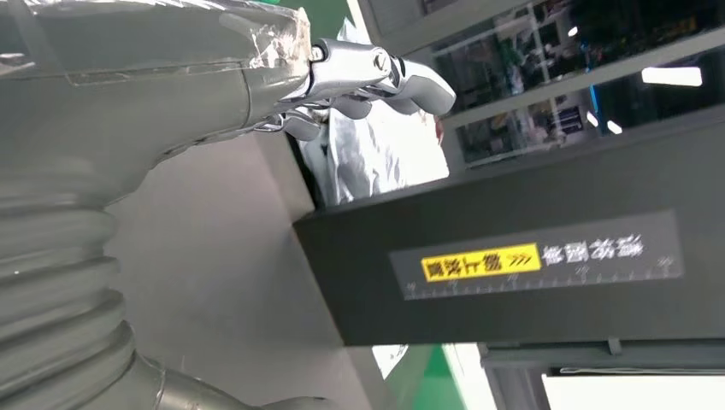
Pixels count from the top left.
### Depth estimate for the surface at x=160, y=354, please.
Estimated at 0.22 m.

